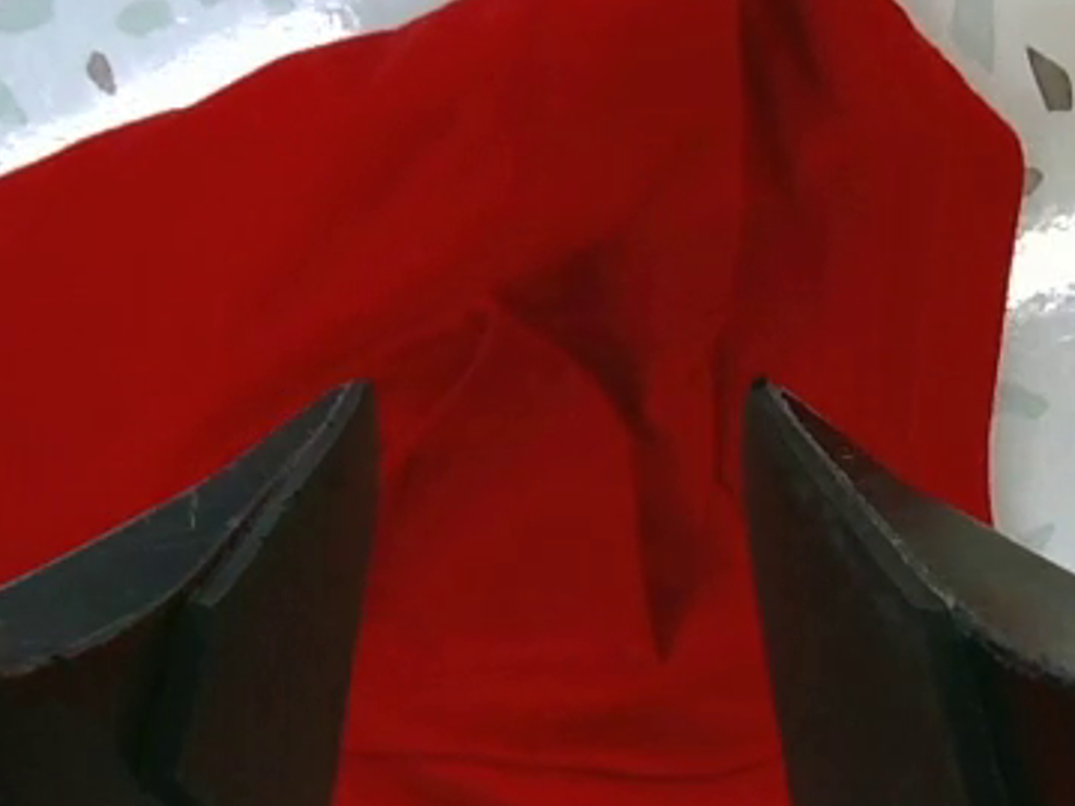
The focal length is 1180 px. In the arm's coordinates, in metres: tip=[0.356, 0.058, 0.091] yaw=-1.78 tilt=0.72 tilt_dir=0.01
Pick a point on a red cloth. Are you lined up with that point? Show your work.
Red cloth: pixel (672, 169)
Spot straight below the gripper: (619, 315)
Error right in the picture ≈ 0.010 m
Error up in the picture ≈ 0.027 m
Picture right, in the arm's axes = (cos(yaw), sin(yaw)) = (cos(-1.78), sin(-1.78)) = (-0.208, -0.978)
Picture up, in the arm's axes = (-sin(yaw), cos(yaw)) = (0.978, -0.208)
Move = error right * picture right + error up * picture up = 0.010 * (-0.208, -0.978) + 0.027 * (0.978, -0.208) = (0.024, -0.015) m
Goal = tip + move = (0.356, 0.058) + (0.024, -0.015) = (0.380, 0.043) m
Length of the move = sqrt(0.024^2 + (-0.015)^2) = 0.028 m
Lined up (within 0.02 m)? 0.028 >= 0.02, so no
